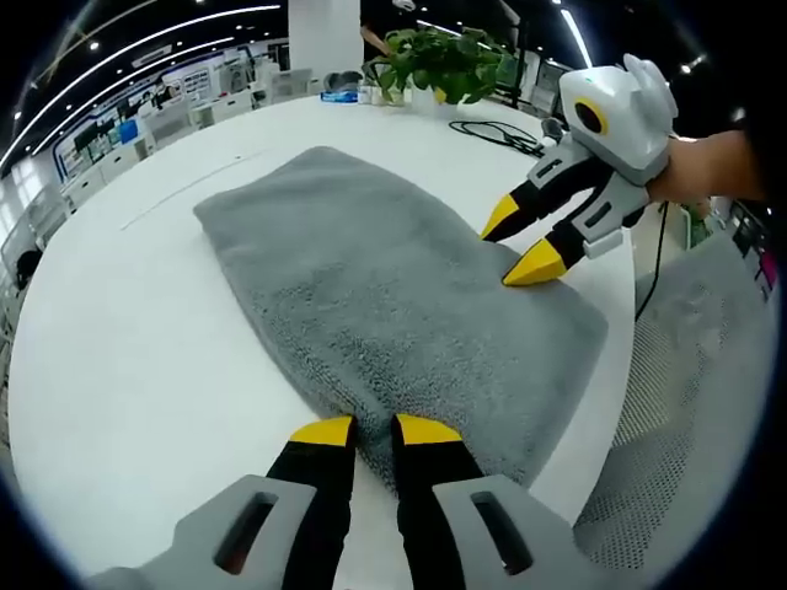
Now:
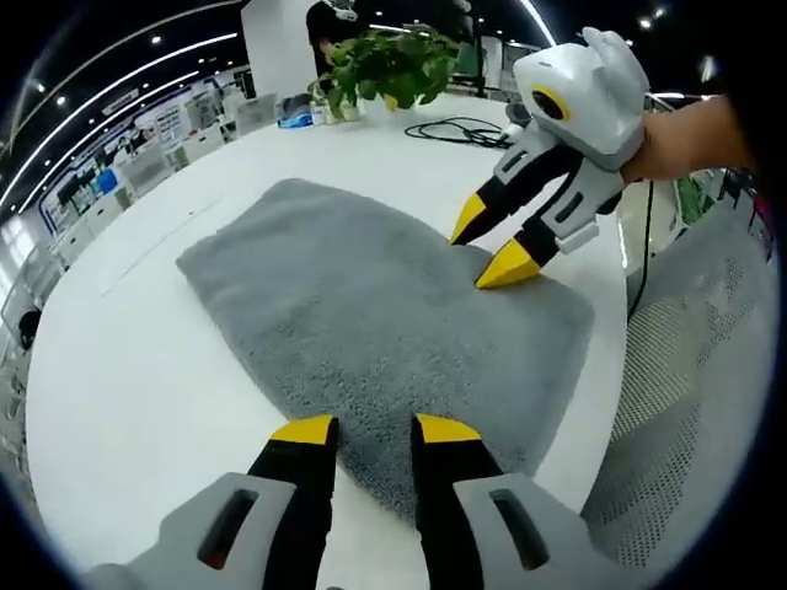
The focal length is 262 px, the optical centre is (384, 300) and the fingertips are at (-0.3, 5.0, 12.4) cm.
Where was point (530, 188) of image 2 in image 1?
[559, 197]
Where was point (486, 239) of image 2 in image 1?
[515, 239]
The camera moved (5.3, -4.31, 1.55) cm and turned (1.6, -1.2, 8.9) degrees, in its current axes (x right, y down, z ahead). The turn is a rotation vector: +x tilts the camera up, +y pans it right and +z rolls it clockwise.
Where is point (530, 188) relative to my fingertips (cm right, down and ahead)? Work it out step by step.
Match in image 1: (559, 197)
Lens distortion: too large to triangulate
Estimated depth ≈ 17.2 cm
Right of the camera ≈ 11.7 cm
Down from the camera ≈ -9.0 cm
From the fingertips = (right, down, depth) − fingertips = (11.7, -9.0, 17.2) − (-0.3, 5.0, 12.4) = (12.0, -14.0, 4.8) cm
If I closed now, would that point be between the fingertips? no
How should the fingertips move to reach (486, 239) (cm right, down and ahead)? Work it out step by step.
Match in image 1: (515, 239)
Lens distortion: too large to triangulate
Estimated depth ≈ 23.9 cm
Right of the camera ≈ 10.0 cm
Down from the camera ≈ -6.0 cm
From the fingertips = (right, down, depth) − fingertips = (10.0, -6.0, 23.9) − (-0.3, 5.0, 12.4) = (10.3, -11.0, 11.5) cm
If I closed now, would that point be between the fingertips? no
